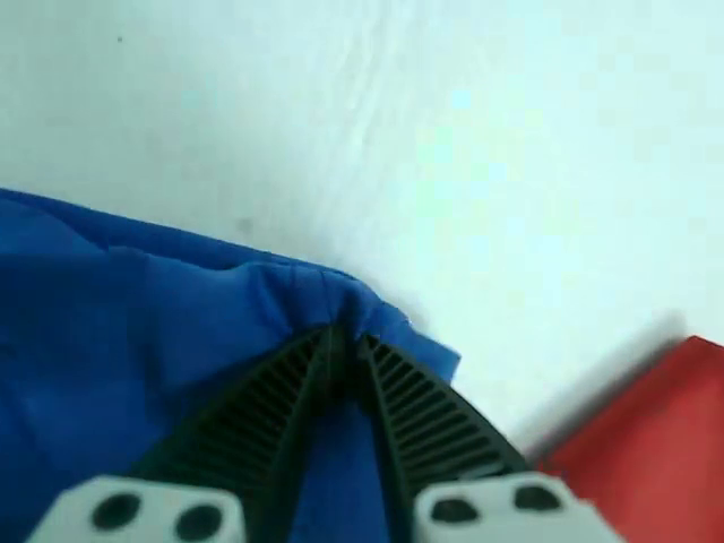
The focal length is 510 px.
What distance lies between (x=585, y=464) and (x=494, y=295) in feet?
0.184

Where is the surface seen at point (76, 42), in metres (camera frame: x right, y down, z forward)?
(-0.075, -0.058, 0.129)

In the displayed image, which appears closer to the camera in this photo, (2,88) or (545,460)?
(2,88)

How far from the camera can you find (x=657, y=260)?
0.167 metres

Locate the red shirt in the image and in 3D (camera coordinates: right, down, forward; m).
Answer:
(644, 454), at (0.080, 0.054, 0.151)

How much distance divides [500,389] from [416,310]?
0.038 metres

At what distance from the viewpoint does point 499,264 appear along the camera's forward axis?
6.19 inches

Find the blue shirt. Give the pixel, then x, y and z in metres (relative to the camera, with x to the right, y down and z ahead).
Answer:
[137,327], at (-0.058, 0.014, 0.125)

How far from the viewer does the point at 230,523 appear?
7.1cm

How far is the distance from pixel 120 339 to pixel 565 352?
13.0cm

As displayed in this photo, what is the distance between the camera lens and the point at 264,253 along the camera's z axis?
138 millimetres

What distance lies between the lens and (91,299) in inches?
4.79

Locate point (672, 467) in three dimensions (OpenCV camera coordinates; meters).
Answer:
(0.088, 0.058, 0.150)

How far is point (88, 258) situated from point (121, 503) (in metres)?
0.066

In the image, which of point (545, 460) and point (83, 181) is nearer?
point (83, 181)

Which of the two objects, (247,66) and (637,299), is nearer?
(247,66)

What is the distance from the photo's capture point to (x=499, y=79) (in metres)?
0.150

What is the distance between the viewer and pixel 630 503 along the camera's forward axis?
0.147m

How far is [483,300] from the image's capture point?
6.21 inches
